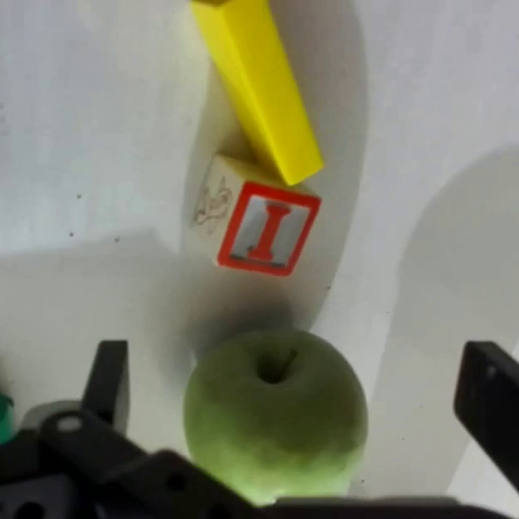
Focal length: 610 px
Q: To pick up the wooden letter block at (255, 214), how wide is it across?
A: 4.1 cm
